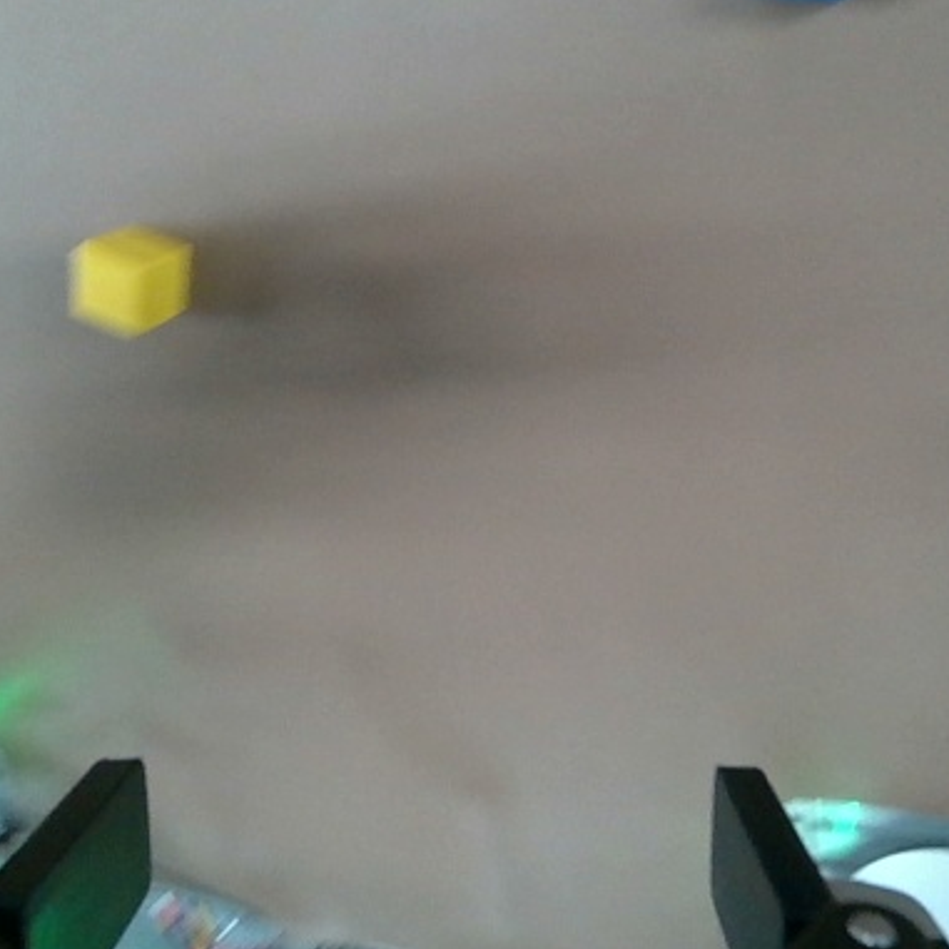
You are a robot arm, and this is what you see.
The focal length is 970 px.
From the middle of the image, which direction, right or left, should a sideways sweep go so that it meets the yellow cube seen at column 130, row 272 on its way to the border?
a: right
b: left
b
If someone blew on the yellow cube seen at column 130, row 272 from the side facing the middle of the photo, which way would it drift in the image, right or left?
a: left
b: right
a
